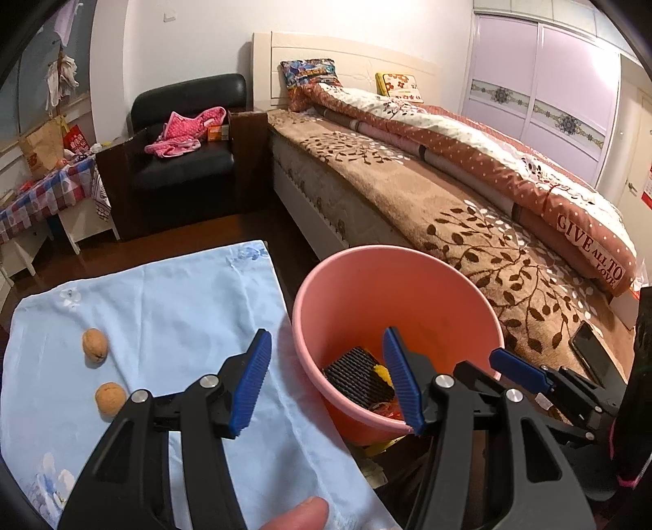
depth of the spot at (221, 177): 43.7 inches
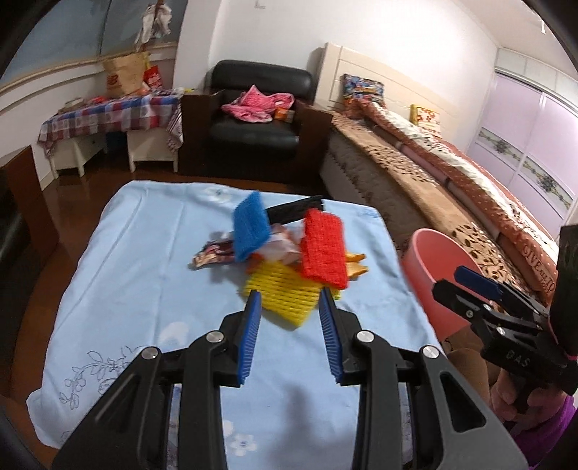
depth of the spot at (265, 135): 48.1 inches
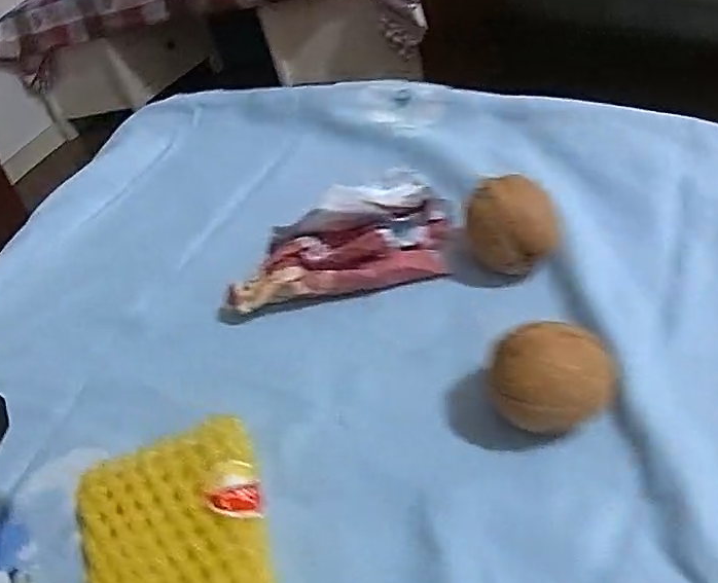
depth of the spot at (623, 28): 42.2 inches
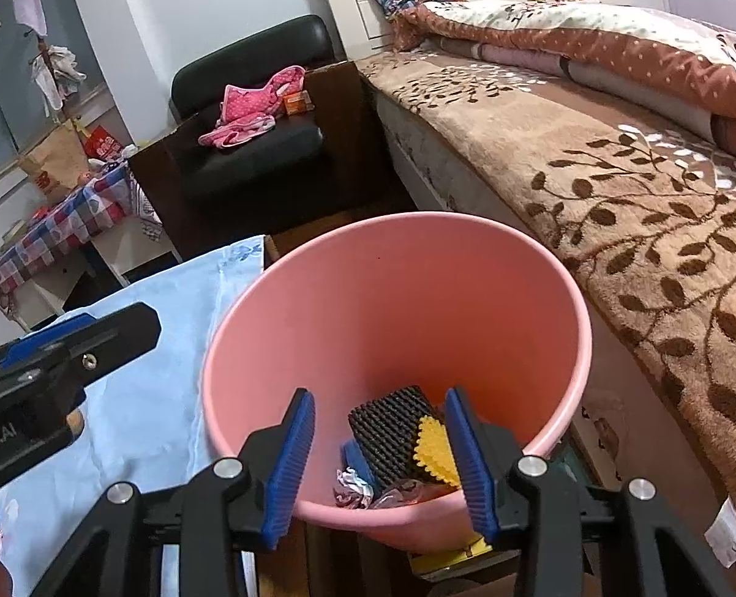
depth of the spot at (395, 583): 16.3 inches
